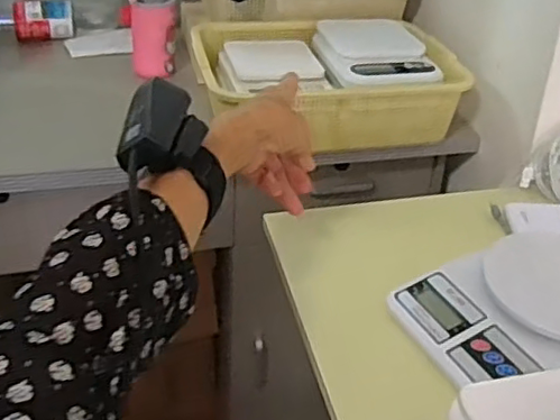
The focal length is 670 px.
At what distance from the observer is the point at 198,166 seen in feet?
1.46

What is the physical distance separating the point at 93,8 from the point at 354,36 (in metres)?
0.53

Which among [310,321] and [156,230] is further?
[310,321]

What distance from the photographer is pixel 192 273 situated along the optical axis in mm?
410

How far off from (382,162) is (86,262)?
68.4 cm

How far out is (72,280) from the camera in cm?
33.1

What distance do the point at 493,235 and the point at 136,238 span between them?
0.48m

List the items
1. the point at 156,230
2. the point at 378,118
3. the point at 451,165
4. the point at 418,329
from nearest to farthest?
the point at 156,230
the point at 418,329
the point at 378,118
the point at 451,165

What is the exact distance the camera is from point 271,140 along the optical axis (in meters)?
0.53

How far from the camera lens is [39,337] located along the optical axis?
0.30 metres

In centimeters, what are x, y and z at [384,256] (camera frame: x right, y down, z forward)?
(11.1, 4.6, 70.4)

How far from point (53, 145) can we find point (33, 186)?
0.700 feet

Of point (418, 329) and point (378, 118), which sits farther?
point (378, 118)

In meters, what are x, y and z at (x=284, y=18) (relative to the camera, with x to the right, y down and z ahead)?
(0.008, -0.299, 1.010)

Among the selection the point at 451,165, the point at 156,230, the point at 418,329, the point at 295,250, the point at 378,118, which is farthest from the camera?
the point at 451,165

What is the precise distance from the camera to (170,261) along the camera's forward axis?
0.38m

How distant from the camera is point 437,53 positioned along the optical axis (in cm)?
91.6

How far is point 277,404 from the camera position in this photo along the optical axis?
1.16m

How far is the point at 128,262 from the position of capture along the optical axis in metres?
0.35

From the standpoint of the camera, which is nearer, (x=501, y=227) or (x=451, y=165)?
(x=501, y=227)

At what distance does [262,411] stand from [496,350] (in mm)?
676

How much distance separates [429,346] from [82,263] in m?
0.34

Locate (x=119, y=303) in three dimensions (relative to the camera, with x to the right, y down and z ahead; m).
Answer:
(-0.076, 0.043, 0.340)
